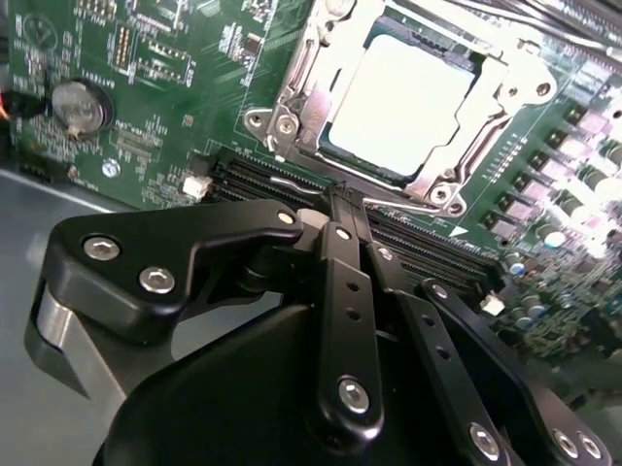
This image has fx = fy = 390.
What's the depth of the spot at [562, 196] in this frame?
~165 mm.
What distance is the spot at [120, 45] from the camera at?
~143 mm.
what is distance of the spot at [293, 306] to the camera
~88 mm.
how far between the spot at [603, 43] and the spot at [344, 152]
~96 mm.
